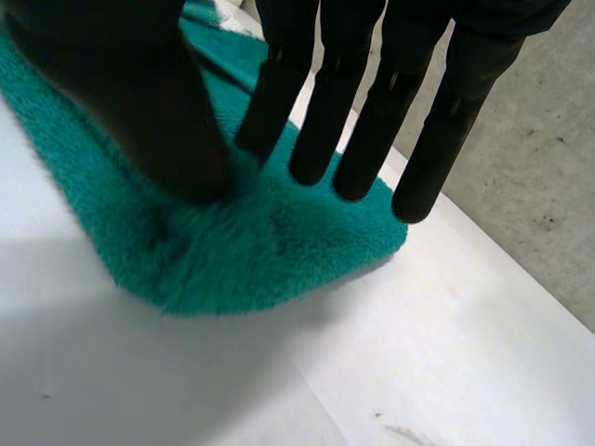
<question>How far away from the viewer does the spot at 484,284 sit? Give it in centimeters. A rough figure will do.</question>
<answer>36 cm</answer>
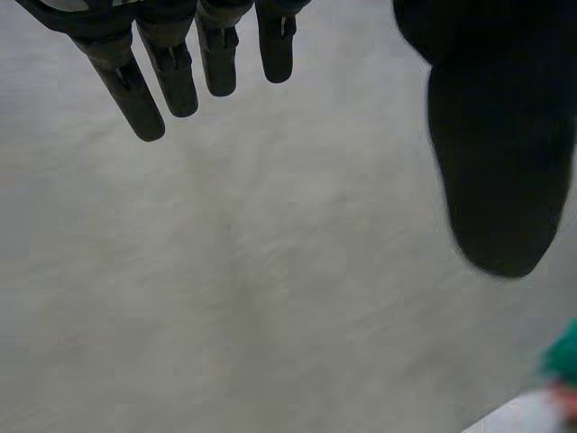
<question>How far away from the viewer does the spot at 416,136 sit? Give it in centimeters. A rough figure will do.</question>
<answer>99 cm</answer>
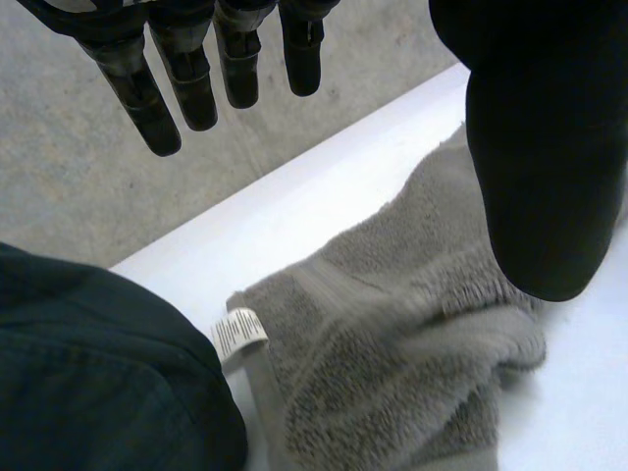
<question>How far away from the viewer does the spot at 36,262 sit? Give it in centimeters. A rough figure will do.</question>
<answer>21 cm</answer>
